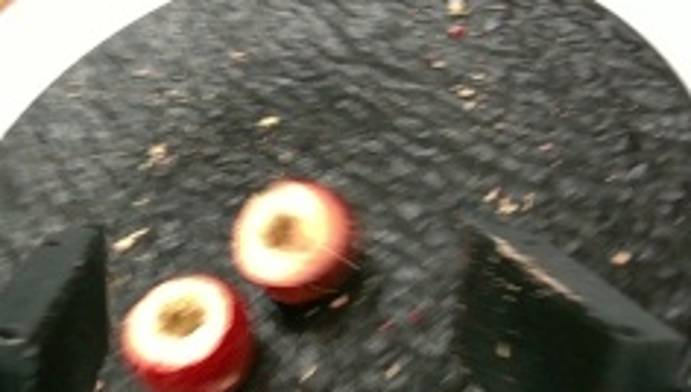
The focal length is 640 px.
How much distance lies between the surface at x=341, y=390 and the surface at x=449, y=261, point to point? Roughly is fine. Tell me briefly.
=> That's roughly 4 cm.
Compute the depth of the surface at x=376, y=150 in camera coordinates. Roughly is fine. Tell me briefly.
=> 19 cm, roughly.
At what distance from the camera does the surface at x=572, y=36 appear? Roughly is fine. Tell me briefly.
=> Maybe 19 cm.
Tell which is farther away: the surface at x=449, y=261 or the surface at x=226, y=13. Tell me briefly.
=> I'd go with the surface at x=226, y=13.
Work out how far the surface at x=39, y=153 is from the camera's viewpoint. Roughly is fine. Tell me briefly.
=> Maybe 21 cm.
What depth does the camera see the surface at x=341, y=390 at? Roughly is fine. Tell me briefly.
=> Its depth is about 14 cm.
